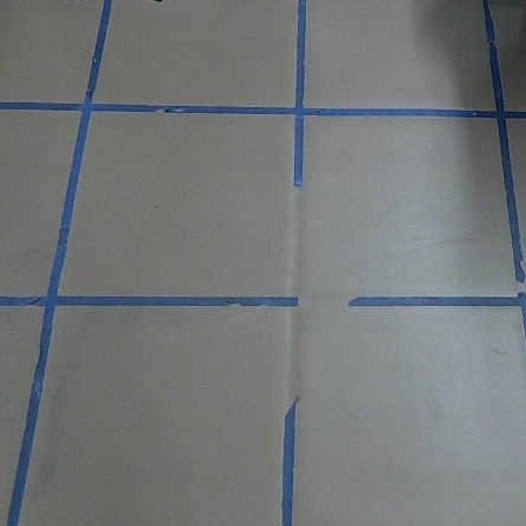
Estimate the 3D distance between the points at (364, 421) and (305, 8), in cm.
52.0
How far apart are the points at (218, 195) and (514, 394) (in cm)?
38.0
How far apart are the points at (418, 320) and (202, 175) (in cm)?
29.1
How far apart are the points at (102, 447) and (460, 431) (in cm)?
34.0
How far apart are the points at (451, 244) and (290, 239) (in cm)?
17.5
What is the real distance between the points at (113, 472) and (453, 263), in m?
0.394
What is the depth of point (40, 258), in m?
0.862
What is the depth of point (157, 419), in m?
0.790
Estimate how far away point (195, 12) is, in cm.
103.5
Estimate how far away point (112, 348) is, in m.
0.825
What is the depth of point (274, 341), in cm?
82.9
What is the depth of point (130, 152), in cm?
93.5
